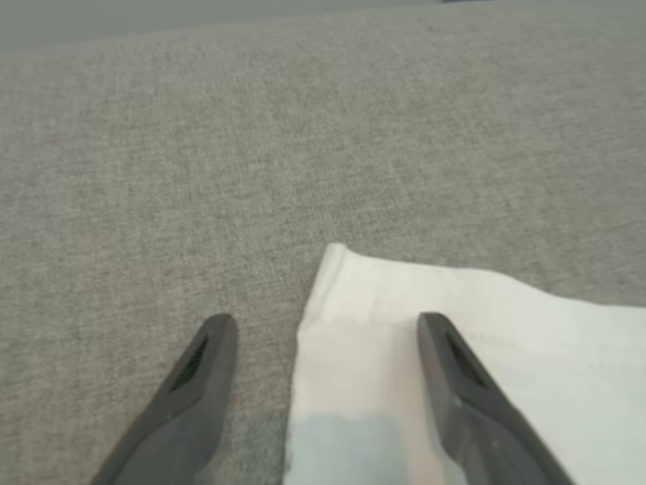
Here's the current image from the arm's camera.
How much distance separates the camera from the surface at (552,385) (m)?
about 0.101 m
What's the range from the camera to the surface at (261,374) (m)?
about 0.102 m
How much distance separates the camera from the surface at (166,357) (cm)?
about 10.2 cm
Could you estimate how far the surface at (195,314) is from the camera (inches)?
about 4.3 in
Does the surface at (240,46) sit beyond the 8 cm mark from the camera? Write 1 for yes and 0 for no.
1
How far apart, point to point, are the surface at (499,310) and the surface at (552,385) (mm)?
about 22 mm
